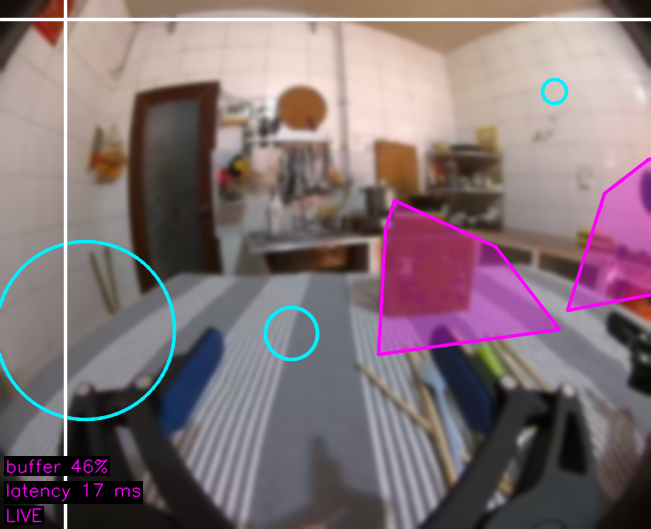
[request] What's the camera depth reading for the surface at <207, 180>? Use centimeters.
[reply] 145.9 cm.
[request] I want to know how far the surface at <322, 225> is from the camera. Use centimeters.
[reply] 173.2 cm.
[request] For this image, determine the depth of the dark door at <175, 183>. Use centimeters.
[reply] 139.9 cm.
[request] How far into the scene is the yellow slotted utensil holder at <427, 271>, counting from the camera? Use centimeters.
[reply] 36.9 cm.
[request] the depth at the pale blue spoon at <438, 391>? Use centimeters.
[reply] 20.1 cm.
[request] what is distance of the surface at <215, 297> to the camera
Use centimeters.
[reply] 47.2 cm.
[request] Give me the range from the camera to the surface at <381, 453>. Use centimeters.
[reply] 14.7 cm.
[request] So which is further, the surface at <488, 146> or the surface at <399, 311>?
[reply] The surface at <488, 146>.
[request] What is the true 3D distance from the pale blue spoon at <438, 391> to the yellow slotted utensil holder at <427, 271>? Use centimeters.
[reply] 20.7 cm.
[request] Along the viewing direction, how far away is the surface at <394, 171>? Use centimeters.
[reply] 189.6 cm.
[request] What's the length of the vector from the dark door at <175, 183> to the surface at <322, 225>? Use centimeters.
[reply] 106.0 cm.
